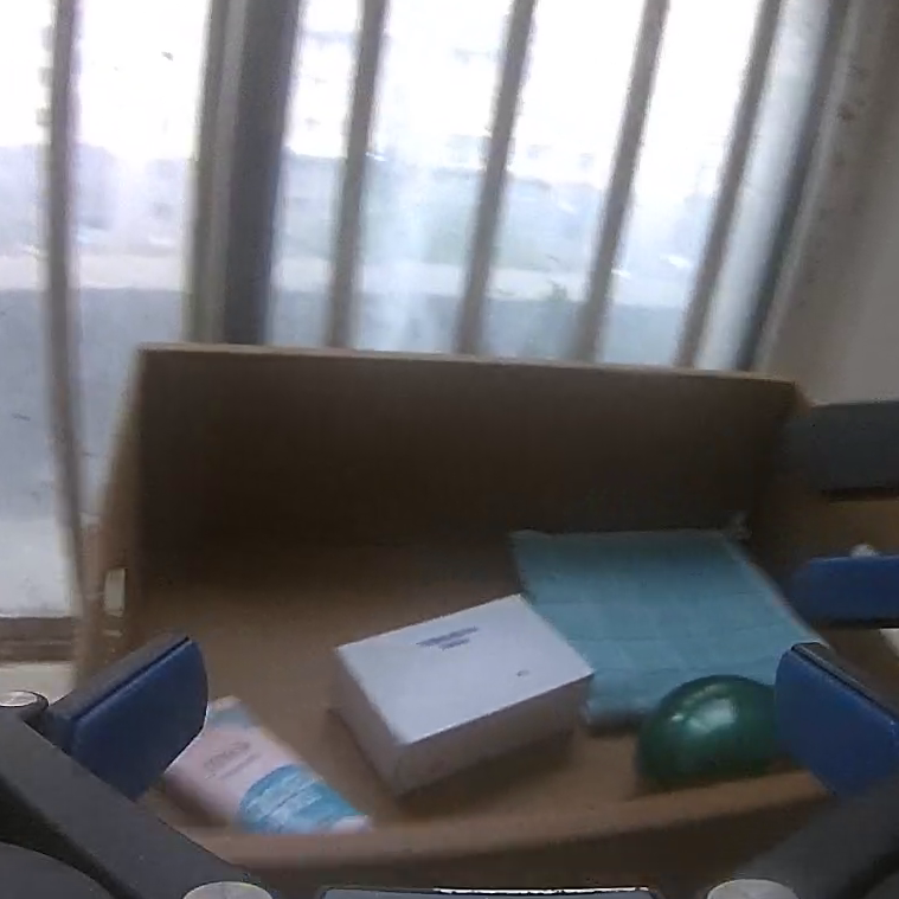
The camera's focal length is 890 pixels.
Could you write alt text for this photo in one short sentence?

A gripper over an open brown box of assorted items, in front of a window with bars.

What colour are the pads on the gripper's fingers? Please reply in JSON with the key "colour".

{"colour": "blue"}

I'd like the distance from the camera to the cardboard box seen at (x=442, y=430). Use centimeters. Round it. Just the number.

45

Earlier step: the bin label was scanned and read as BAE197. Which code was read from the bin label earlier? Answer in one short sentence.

The bin label was read as BAE197.

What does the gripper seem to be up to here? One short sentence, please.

It seems to be reaching towards an open box, perhaps to pick up or put down an item.

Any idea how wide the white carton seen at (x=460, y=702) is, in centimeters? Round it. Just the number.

7

